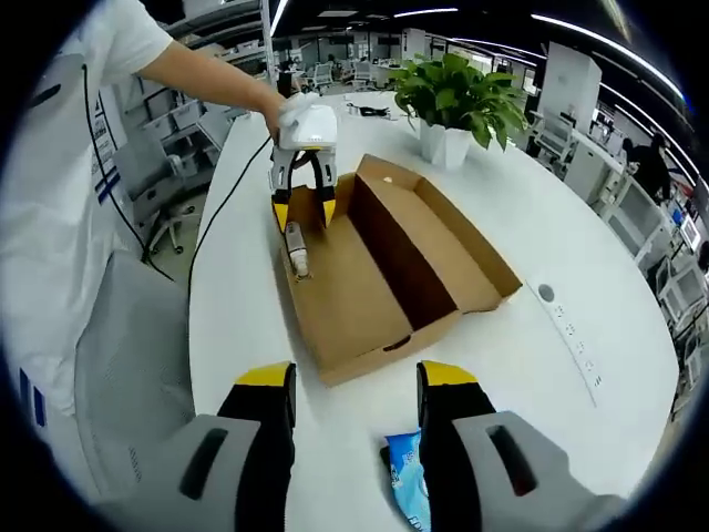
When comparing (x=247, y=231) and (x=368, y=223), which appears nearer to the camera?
(x=368, y=223)

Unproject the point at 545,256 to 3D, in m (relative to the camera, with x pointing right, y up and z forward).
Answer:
(0.402, 0.010, 0.374)

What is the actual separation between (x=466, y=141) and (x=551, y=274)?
396mm

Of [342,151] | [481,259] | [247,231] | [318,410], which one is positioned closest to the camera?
[318,410]

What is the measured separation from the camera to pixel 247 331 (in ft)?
0.998

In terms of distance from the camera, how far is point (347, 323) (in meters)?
0.308

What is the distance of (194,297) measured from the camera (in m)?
0.340

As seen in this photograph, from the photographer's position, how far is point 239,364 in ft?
0.894

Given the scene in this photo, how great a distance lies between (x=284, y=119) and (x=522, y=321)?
438 mm

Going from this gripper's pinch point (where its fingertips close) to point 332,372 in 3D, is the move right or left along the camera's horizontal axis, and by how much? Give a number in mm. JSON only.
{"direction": "left", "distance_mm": 33}

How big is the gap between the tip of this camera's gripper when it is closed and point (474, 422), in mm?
80

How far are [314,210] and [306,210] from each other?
0.014 metres

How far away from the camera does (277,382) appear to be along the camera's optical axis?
8.4cm

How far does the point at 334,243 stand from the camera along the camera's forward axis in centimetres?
40.4

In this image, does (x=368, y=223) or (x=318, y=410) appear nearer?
(x=318, y=410)

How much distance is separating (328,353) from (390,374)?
3.28 inches

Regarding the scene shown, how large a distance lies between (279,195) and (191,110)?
216.6cm

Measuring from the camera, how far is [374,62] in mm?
4174

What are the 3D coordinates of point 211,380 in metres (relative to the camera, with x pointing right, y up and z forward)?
(-0.206, -0.170, 0.252)

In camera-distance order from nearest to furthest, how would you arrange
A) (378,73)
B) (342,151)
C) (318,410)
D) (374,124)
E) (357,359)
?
(357,359) → (318,410) → (342,151) → (374,124) → (378,73)

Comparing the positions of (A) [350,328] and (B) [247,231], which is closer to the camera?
(A) [350,328]

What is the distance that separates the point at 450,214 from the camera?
40.2 cm

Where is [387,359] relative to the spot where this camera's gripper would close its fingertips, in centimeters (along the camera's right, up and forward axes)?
(2.4, -5.4, 11.5)

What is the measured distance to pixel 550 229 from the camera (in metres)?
0.426

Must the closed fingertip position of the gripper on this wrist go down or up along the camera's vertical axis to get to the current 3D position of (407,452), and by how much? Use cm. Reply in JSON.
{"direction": "down", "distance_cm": 13.7}

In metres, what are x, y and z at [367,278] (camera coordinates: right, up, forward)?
(0.017, -0.026, 0.354)

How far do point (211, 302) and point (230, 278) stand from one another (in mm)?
56
